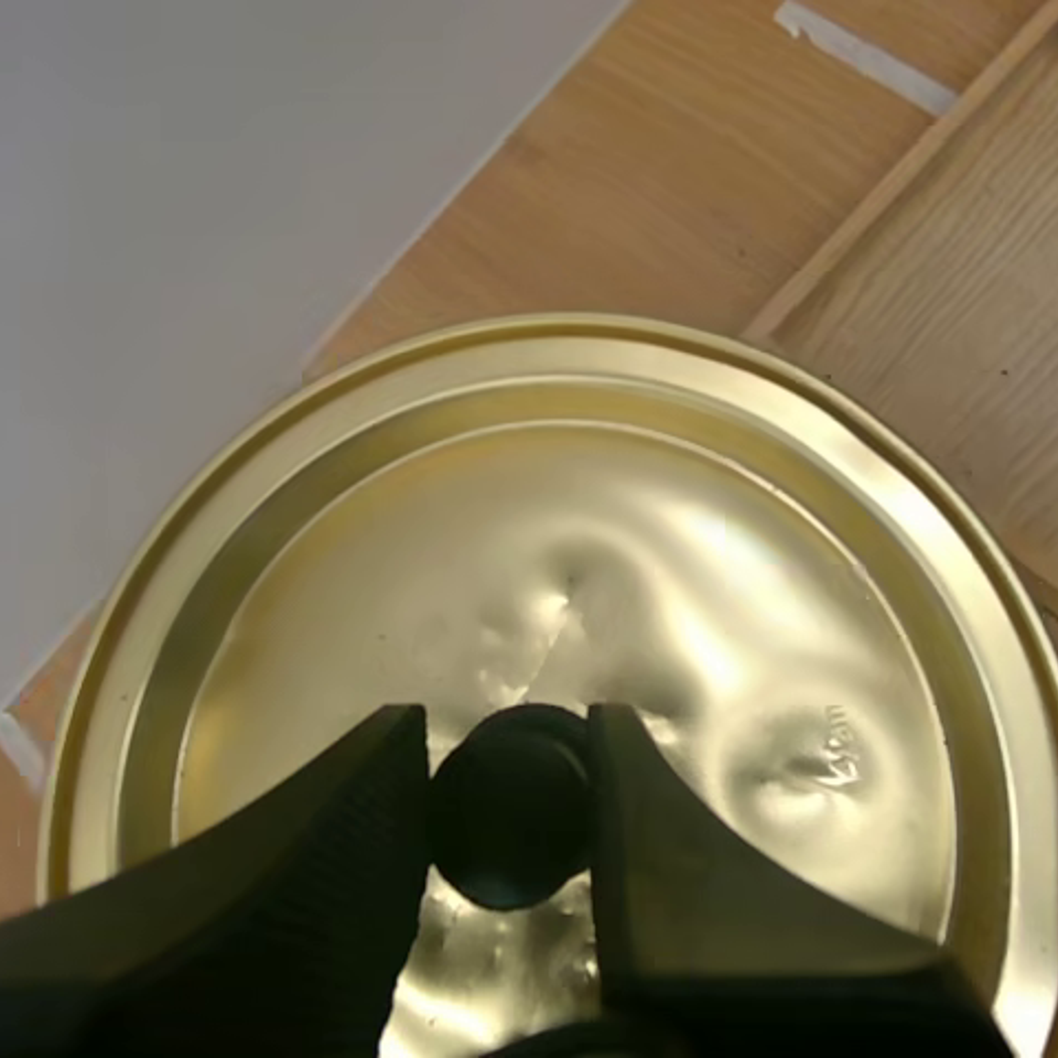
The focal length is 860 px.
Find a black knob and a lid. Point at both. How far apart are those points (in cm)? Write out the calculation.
Black knob: pixel (508, 810), depth ≈ 11.4 cm
Lid: pixel (576, 512), depth ≈ 14.8 cm
Difference across the image ≈ 4.0 cm
Depth difference = 14.8 - 11.4 = 3.4 cm
Total distance = √(difference across the image² + depth difference²) = √(4.0² + 3.4²) = 5.2 cm
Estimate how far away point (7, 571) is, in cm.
32.4
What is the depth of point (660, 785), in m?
0.090
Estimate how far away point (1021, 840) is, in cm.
12.4
